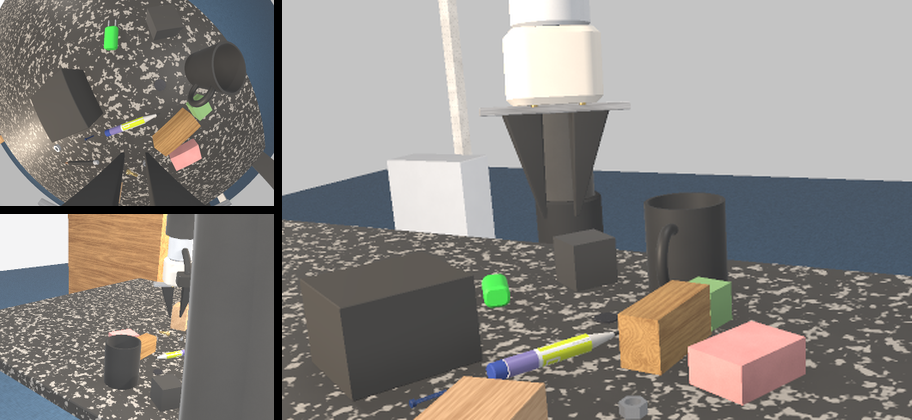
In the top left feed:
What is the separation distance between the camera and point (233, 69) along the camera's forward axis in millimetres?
124

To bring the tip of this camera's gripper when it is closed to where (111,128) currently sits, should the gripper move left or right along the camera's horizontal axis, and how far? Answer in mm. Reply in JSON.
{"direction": "left", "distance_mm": 47}

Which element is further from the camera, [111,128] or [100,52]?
[111,128]

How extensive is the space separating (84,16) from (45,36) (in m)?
0.119

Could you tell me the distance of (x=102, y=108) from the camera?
209 millimetres

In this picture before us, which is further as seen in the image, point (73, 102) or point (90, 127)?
point (90, 127)

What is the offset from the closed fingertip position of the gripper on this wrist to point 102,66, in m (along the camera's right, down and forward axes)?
(-0.062, -0.122, 0.084)

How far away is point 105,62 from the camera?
18.9 cm

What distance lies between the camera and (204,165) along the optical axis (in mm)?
239

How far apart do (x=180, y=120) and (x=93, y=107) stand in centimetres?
15.2

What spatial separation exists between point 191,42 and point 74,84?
219mm

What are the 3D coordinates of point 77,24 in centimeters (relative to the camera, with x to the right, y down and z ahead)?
(-12.7, -16.8, 16.9)

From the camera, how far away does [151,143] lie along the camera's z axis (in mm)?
223

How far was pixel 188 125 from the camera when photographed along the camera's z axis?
16.8 centimetres

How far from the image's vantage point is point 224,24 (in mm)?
754

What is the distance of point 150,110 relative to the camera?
0.207m

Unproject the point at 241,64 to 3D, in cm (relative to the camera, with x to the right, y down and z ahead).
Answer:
(15.2, -5.6, 10.3)

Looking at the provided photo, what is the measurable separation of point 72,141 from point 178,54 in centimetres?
30.5

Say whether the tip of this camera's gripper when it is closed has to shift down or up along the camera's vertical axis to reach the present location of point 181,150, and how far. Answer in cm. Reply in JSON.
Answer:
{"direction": "down", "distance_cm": 4.7}

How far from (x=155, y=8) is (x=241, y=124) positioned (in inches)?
13.58

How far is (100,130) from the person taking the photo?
220mm

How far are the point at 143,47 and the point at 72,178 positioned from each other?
43.7 cm

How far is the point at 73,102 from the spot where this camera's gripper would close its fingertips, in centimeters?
10.5

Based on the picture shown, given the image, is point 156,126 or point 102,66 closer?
point 102,66

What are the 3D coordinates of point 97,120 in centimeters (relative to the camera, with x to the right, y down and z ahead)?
(-8.1, 3.6, 21.5)
